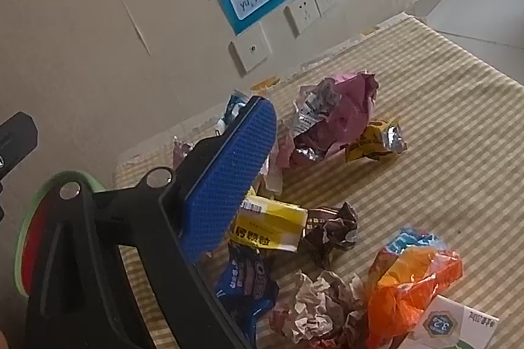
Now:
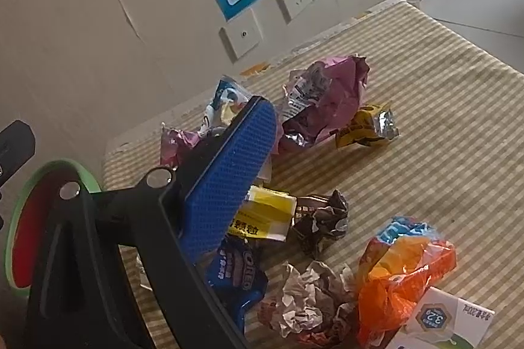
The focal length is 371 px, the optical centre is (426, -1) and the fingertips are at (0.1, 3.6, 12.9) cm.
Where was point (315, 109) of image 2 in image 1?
[325, 124]
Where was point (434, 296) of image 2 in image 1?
[441, 304]
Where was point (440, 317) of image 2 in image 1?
[446, 324]
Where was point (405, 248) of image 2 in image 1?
[413, 258]
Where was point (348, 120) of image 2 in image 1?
[357, 135]
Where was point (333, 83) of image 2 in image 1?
[343, 99]
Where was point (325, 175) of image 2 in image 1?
[334, 188]
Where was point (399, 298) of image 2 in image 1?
[406, 305]
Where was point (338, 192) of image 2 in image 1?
[348, 204]
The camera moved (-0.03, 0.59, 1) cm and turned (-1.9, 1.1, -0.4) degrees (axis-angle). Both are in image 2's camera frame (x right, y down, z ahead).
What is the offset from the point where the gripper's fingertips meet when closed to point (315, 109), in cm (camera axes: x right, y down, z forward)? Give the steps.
In image 1: (325, 124)
Lens distortion: too large to triangulate
Depth by eye ≈ 34.4 cm
Right of the camera ≈ -11.0 cm
Down from the camera ≈ 10.9 cm
Offset = (right, down, depth) - fingertips = (-11.0, 10.9, 34.4) - (0.1, 3.6, 12.9) = (-11.1, 7.3, 21.5) cm
If I closed now, would that point be between the fingertips? no
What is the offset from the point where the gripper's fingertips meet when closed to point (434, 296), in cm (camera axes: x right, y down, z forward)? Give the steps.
In image 1: (441, 304)
Lens distortion: too large to triangulate
Depth by eye ≈ 19.0 cm
Right of the camera ≈ 0.6 cm
Down from the camera ≈ 19.9 cm
Offset = (right, down, depth) - fingertips = (0.6, 19.9, 19.0) - (0.1, 3.6, 12.9) = (0.5, 16.3, 6.1) cm
If I closed now, would that point be between the fingertips? no
